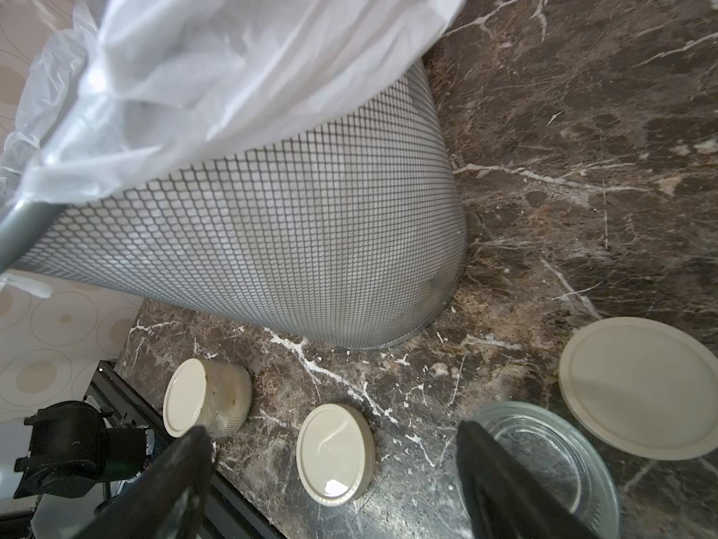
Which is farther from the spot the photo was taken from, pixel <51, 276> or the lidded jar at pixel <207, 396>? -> the lidded jar at pixel <207, 396>
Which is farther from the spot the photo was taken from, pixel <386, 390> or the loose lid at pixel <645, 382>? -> pixel <386, 390>
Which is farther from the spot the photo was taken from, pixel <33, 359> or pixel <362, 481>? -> pixel <33, 359>
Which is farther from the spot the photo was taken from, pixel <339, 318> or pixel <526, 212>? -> pixel <526, 212>
